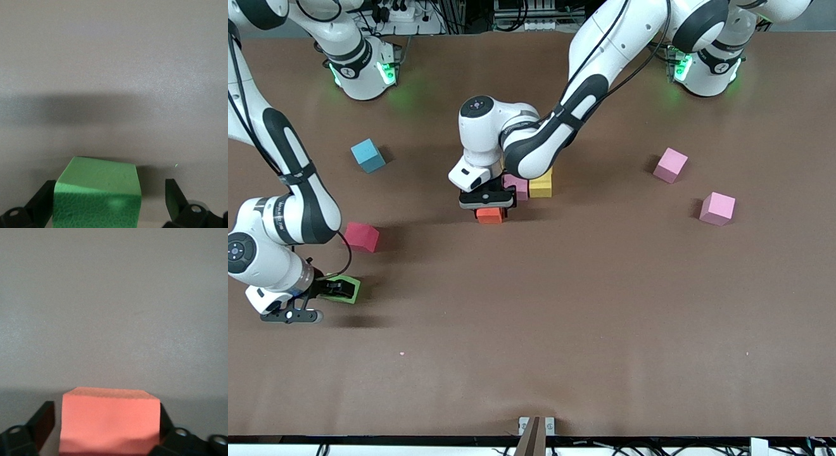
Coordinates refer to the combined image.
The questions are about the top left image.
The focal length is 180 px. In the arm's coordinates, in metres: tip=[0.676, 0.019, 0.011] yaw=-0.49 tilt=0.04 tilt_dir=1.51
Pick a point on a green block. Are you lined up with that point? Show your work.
Green block: pixel (98, 197)
Where the gripper would land: (111, 181)
Gap right in the picture ≈ -0.006 m
Gap up in the picture ≈ 0.007 m (measured in the arm's xy plane; from this camera angle, the point appears below the landing spot)
Picture right, in the arm's axes = (cos(yaw), sin(yaw)) = (cos(-0.49), sin(-0.49)) = (0.882, -0.471)
Picture up, in the arm's axes = (-sin(yaw), cos(yaw)) = (0.471, 0.882)
Move = gap right · picture right + gap up · picture up = -0.006 · (0.882, -0.471) + 0.007 · (0.471, 0.882) = (-0.002, 0.009) m
Goal = tip + move = (0.676, 0.019) + (-0.002, 0.009) = (0.674, 0.028) m
Length of the move = √((-0.002)² + 0.009²) = 0.009 m
Lined up (within 0.02 m)? 0.009 < 0.02, so yes
